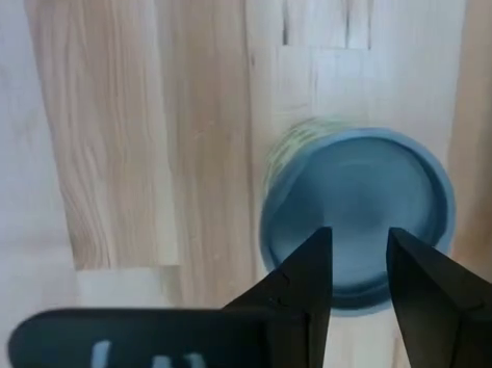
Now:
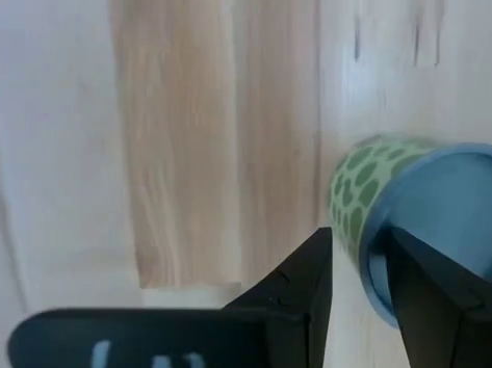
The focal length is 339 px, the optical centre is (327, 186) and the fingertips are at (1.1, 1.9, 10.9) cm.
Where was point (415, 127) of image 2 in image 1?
[348, 112]
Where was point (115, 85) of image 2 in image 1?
[35, 68]
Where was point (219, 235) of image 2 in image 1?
[154, 218]
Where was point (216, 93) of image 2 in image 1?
[141, 81]
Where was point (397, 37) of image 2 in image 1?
[327, 17]
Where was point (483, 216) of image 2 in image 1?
[396, 203]
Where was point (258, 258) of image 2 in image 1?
[193, 241]
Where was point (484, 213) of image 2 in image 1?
[397, 200]
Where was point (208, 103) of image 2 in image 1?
[133, 89]
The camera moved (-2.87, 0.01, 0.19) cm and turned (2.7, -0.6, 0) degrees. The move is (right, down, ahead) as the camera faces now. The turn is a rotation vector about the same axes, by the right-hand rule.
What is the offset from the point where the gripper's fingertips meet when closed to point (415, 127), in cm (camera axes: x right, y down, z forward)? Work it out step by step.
Same point in image 1: (348, 112)
Lens distortion: small
Without the rotation = (348, 112) rotated by (-2.7, 0.6, 0) degrees = (351, 129)
Disparity in x = 351 - 415 = -64 px
Pixels from centre = 351 - 327 = 24 px
Depth = (focal length × move right - pixels from centre × move ahead) / disparity = (339 × (-2.87) - 24 × 0.19) / (-64) = (-972.93 - 4.56) / (-64) = -977.49 / (-64) = 15.3 cm
Right of the camera = (x - centre x) × depth / focal length = (415 - 327) × 15.3 / 339 = 4.0 cm
Down from the camera = (y - centre y) × depth / focal length = (127 - 186) × 15.3 / 339 = -2.7 cm
From the fingertips = (right, down, depth) - fingertips = (4.0, -2.7, 15.3) - (1.1, 1.9, 10.9) = (2.9, -4.6, 4.4) cm
Between the fingers? no
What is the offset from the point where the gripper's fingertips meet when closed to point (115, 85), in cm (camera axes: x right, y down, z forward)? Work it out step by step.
Same point in image 1: (35, 68)
Lens distortion: small
Without the rotation = (35, 68) rotated by (-2.7, 0.6, 0) degrees = (45, 87)
Disparity in x = 45 - 115 = -70 px
Pixels from centre = 45 - 327 = -282 px
Depth = (focal length × move right - pixels from centre × move ahead) / disparity = (339 × (-2.87) - (-282) × 0.19) / (-70) = (-972.93 - (-53.58)) / (-70) = -919.35 / (-70) = 13.1 cm
Right of the camera = (x - centre x) × depth / focal length = (115 - 327) × 13.1 / 339 = -8.2 cm
Down from the camera = (y - centre y) × depth / focal length = (85 - 186) × 13.1 / 339 = -3.9 cm
From the fingertips = (right, down, depth) - fingertips = (-8.2, -3.9, 13.1) - (1.1, 1.9, 10.9) = (-9.3, -5.8, 2.2) cm
Between the fingers? no
